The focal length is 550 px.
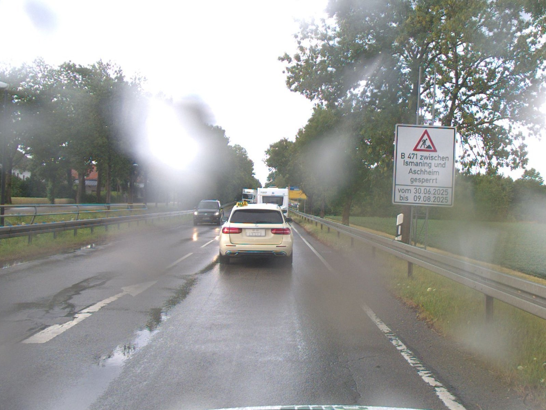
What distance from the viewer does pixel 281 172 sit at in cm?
7997

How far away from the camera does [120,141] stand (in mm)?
49628

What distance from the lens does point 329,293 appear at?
9.50 metres

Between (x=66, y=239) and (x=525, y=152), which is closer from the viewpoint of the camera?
(x=66, y=239)

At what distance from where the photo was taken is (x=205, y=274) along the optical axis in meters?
11.9

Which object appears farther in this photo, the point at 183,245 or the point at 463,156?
the point at 463,156

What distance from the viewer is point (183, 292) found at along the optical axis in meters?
9.29

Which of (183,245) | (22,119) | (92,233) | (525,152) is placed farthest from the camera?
(22,119)

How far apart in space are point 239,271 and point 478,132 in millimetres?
11651

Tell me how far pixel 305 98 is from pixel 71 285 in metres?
20.2

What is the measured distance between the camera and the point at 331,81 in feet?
85.8

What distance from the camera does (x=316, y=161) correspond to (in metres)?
39.9

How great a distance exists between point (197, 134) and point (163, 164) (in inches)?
304

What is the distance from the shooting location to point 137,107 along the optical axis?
50830 mm

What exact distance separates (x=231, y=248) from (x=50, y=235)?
1047 cm

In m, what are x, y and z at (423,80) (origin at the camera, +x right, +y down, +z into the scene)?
(6.48, -5.12, 23.45)

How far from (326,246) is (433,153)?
4.90 meters

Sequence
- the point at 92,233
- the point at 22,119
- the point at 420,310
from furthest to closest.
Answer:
1. the point at 22,119
2. the point at 92,233
3. the point at 420,310

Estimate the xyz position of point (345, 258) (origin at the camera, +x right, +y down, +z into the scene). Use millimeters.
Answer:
(2026, 1428, 15318)

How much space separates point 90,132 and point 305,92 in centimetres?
2989

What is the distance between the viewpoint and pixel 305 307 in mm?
8196

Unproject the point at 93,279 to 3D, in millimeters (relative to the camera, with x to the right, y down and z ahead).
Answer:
(-3473, 1379, 10830)

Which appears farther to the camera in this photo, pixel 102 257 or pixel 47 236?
pixel 47 236
